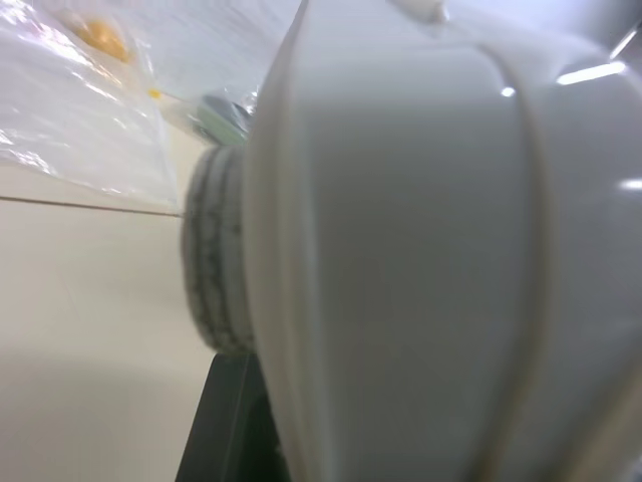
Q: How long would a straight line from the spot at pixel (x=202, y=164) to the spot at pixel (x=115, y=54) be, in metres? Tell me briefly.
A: Just about 0.560 metres.
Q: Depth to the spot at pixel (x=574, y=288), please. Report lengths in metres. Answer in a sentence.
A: The spot at pixel (x=574, y=288) sits about 0.049 metres away.
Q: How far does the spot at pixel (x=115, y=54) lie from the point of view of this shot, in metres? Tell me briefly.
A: Estimated at 0.518 metres.
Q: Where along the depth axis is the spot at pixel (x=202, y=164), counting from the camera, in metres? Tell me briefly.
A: 0.075 metres, roughly.
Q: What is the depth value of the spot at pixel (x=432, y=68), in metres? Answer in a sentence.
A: Its depth is about 0.062 metres.
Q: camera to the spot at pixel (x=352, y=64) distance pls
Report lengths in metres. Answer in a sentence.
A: Its depth is about 0.064 metres.
